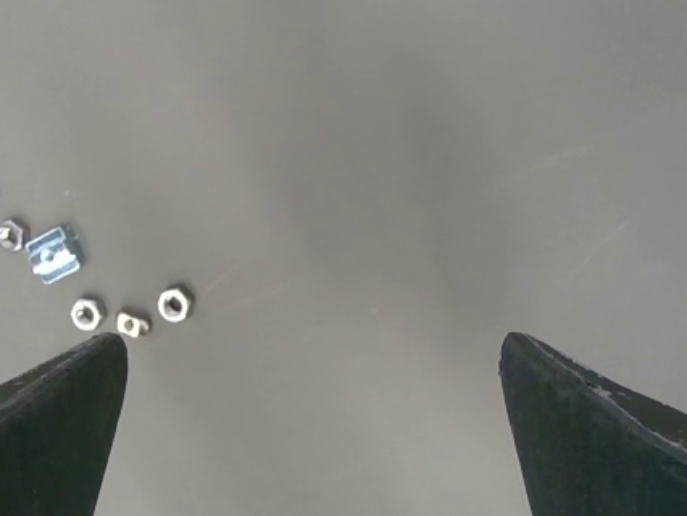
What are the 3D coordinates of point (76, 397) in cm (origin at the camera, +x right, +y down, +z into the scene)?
(-5.0, 2.6, 11.6)

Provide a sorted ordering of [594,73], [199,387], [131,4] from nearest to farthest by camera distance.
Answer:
[594,73]
[131,4]
[199,387]

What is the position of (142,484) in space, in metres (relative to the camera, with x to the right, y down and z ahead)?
(-0.091, 0.103, 0.283)

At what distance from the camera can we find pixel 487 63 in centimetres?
22.7

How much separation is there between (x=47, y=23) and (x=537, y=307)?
0.226m

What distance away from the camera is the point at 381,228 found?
0.799 feet

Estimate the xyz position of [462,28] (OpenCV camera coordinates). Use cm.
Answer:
(4.2, -8.2, 22.6)

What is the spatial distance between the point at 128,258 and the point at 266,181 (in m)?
0.070

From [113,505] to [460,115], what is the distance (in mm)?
230

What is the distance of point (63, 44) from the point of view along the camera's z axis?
0.255m

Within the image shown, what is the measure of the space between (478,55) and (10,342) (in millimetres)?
236

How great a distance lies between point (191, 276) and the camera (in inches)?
10.28

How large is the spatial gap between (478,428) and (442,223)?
8.2 cm

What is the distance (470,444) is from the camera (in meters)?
0.251

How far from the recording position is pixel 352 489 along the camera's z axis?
264 mm

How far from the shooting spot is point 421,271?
0.243 metres

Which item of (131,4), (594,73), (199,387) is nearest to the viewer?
(594,73)

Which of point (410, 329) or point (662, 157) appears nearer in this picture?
point (662, 157)

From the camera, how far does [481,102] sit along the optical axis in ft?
0.752

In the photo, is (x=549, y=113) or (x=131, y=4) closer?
(x=549, y=113)

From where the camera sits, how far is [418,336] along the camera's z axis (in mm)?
248

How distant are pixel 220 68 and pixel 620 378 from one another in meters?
0.192

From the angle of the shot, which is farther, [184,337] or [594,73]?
[184,337]
